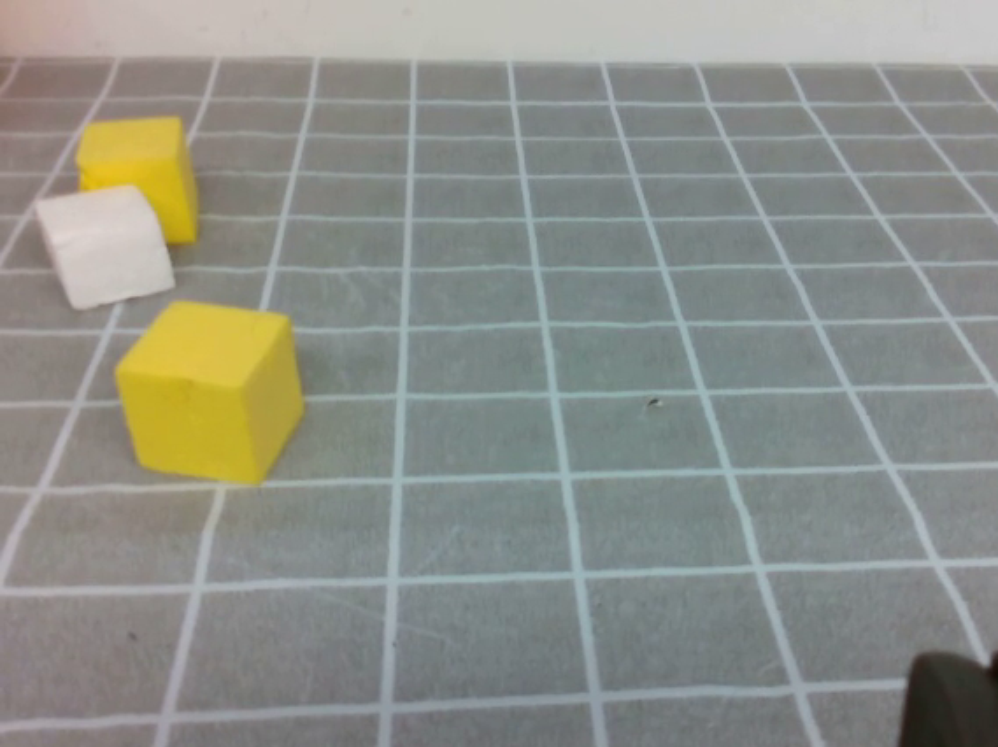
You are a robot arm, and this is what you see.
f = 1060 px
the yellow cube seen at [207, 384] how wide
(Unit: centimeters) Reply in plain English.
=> Side to side, the width of the yellow cube seen at [207, 384] is about 5.3 cm.
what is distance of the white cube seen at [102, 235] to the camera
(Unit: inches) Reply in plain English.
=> The camera sees the white cube seen at [102, 235] at a depth of 14.1 in.
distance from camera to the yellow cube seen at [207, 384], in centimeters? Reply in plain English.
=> The estimated depth of the yellow cube seen at [207, 384] from the camera is 28.0 cm.
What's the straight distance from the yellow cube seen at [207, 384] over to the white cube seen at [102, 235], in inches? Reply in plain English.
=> The yellow cube seen at [207, 384] and the white cube seen at [102, 235] sit about 4.5 in from each other.
